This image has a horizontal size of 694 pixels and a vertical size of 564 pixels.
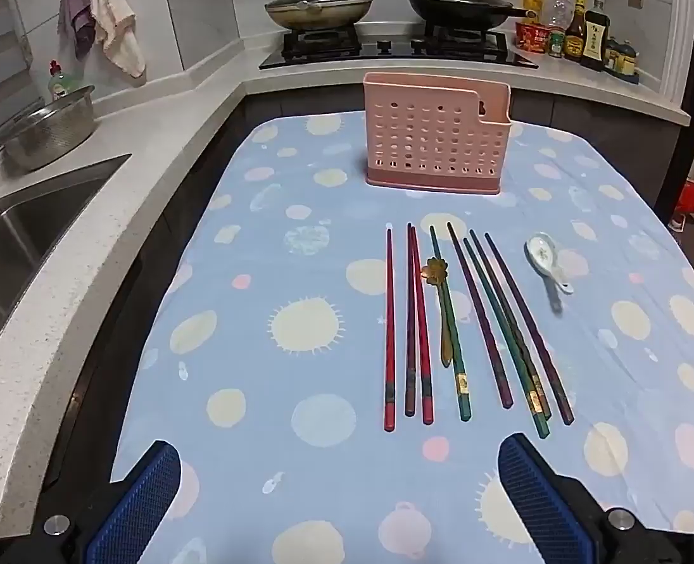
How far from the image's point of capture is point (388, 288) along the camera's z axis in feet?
1.234

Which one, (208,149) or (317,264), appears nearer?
(317,264)

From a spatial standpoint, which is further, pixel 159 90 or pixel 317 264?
pixel 159 90

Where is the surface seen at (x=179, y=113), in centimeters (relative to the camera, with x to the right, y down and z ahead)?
(-33.8, -35.6, 69.9)

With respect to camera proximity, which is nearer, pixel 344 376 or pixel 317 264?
pixel 344 376

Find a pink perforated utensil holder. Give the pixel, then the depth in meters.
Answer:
(437, 133), 0.451 meters

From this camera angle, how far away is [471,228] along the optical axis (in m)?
0.439

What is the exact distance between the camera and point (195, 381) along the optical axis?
31.1 cm

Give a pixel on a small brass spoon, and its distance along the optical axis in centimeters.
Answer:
(441, 307), 35.7 centimeters

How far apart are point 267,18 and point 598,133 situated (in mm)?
1182

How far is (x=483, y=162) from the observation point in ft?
1.554

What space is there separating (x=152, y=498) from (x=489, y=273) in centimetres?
36.9

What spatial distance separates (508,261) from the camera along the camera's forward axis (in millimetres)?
399

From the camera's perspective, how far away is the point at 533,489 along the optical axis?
0.081m

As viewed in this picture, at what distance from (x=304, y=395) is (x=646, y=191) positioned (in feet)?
4.362

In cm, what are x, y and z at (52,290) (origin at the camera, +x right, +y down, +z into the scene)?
(-31.0, -0.1, 32.5)

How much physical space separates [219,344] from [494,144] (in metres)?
0.402

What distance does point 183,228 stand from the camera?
1.892 feet

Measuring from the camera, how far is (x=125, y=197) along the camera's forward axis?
44.8cm

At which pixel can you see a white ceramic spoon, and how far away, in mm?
[548, 263], 392 mm

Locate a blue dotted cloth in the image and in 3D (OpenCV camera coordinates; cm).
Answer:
(310, 421), at (-2.7, 10.5, 28.1)
